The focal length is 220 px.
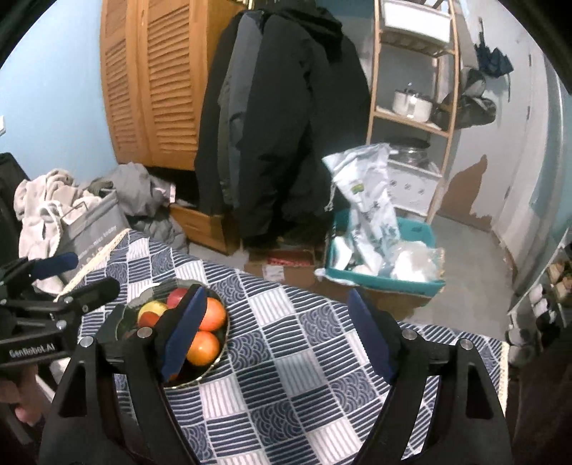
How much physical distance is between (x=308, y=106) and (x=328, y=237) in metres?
0.376

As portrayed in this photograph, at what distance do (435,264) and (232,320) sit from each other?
516 mm

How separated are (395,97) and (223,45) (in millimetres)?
597

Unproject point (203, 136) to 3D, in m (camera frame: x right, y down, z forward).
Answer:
(-0.229, -0.296, 0.619)

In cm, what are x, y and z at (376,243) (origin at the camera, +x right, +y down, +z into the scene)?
(27.6, 3.3, 56.4)

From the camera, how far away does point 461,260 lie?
0.999 metres

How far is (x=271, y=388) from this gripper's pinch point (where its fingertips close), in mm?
274

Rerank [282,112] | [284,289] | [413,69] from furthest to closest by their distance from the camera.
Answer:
[413,69], [282,112], [284,289]

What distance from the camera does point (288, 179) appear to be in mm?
644

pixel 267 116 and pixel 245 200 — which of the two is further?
pixel 245 200

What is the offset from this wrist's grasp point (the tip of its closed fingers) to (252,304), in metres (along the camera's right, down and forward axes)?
(-0.050, 0.110, 0.298)

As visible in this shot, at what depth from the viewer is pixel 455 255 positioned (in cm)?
103.5

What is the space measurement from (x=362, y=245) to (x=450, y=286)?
779 mm

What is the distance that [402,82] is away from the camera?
2.198ft

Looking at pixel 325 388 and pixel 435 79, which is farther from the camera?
pixel 435 79

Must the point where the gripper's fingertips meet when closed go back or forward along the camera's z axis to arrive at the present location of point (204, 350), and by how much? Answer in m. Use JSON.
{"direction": "forward", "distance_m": 0.177}

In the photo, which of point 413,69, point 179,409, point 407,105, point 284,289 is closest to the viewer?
point 179,409

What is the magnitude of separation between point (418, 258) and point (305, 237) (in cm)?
48.5

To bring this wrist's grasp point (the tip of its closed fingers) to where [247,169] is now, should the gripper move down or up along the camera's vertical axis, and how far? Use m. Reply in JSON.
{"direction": "up", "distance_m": 0.199}

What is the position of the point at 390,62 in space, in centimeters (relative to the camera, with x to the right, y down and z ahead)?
(48.6, -72.0, 63.8)

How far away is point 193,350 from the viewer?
11.93 inches

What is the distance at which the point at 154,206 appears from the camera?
2.803 feet

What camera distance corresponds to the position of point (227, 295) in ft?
1.477

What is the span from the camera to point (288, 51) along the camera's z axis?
42.4cm

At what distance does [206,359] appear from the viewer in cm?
30.2

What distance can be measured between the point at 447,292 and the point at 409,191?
636 millimetres

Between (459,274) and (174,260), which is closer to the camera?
(174,260)
